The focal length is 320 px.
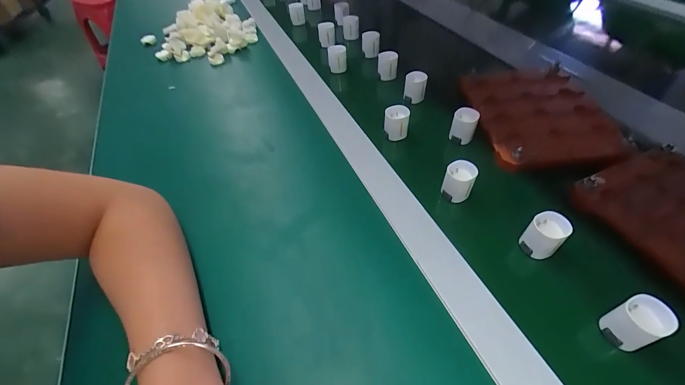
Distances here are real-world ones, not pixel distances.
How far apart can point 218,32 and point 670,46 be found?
1.20 m

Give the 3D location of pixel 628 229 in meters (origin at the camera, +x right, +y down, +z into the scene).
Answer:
(0.270, 0.035, 0.298)

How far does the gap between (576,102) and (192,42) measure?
0.62 metres

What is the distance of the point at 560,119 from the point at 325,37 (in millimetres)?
414

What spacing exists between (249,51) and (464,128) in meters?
0.41

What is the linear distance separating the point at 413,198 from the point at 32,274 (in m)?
1.20

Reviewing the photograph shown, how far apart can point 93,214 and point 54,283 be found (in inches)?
40.25

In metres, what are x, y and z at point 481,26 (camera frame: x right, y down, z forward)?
(0.428, -0.510, 0.971)

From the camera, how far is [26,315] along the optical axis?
36.32 inches

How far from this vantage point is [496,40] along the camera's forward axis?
100.1 centimetres

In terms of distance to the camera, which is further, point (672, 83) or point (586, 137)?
point (672, 83)

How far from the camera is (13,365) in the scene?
88.3 centimetres

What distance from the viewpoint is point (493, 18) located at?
0.97 metres

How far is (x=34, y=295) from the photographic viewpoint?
936 mm

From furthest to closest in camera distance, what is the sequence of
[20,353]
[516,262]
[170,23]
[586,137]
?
[20,353], [170,23], [586,137], [516,262]

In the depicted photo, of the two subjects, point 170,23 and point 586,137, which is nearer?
point 586,137

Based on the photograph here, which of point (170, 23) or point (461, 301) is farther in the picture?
point (170, 23)

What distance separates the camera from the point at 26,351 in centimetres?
90.4

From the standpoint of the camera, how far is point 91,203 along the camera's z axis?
249 mm

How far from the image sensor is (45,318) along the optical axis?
0.94 meters

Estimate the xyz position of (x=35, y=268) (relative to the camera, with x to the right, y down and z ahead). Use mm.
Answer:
(-919, 227, 945)

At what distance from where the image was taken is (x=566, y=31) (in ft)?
2.95

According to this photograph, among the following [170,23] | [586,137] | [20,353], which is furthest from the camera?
[20,353]
